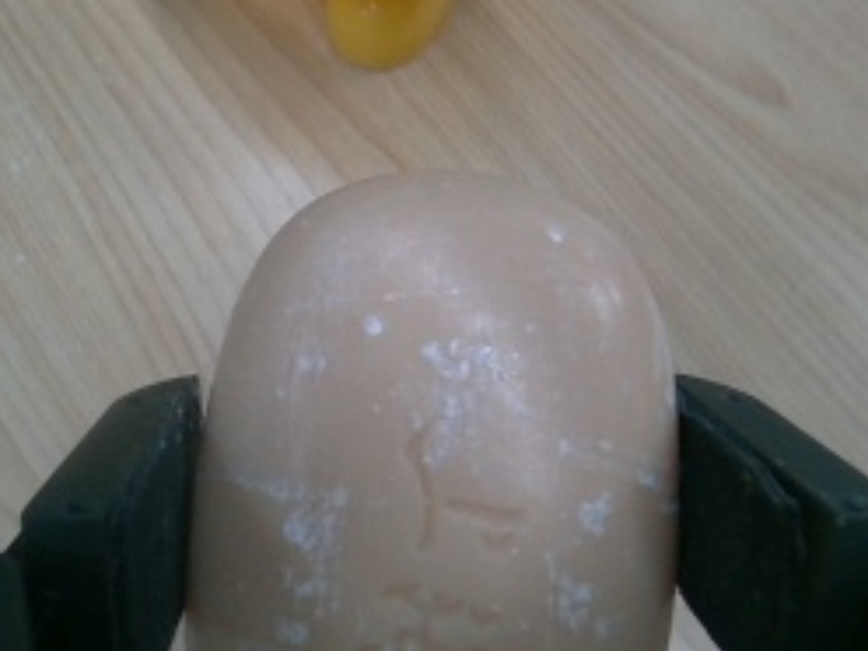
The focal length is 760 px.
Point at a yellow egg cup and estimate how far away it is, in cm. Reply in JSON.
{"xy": [369, 40], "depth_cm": 19.8}
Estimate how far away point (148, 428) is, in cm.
7.9
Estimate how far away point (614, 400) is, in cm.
7.4
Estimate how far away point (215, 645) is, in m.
0.08
